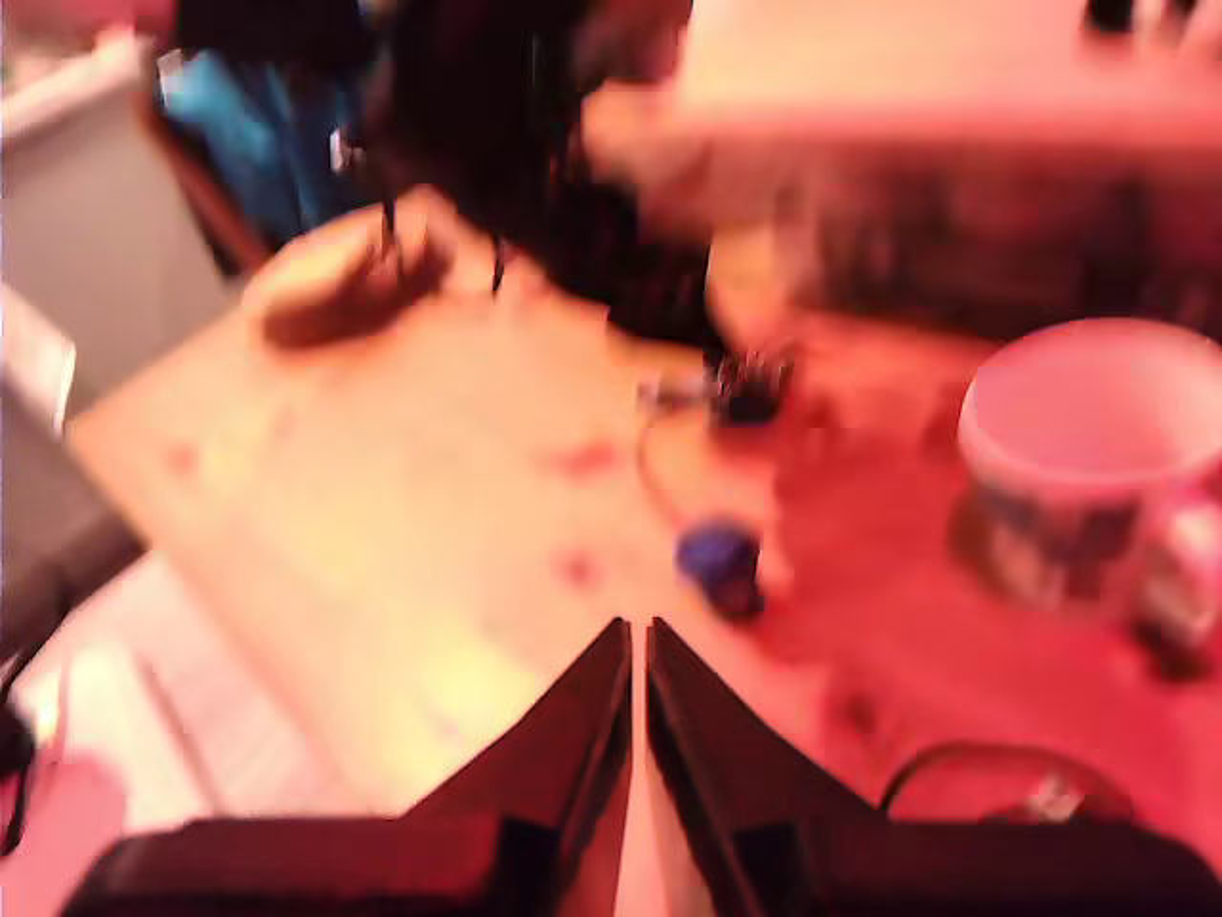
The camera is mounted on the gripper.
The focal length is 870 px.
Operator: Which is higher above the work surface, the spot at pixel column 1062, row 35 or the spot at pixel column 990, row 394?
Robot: the spot at pixel column 1062, row 35
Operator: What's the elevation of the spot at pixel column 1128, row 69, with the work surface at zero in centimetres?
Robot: ~13.8 cm
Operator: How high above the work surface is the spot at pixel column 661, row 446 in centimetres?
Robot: ~0.0 cm
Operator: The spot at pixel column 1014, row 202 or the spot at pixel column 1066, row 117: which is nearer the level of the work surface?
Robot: the spot at pixel column 1014, row 202
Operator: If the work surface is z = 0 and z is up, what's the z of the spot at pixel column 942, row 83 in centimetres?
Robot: ~13.9 cm
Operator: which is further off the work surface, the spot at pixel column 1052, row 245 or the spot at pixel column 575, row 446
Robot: the spot at pixel column 1052, row 245
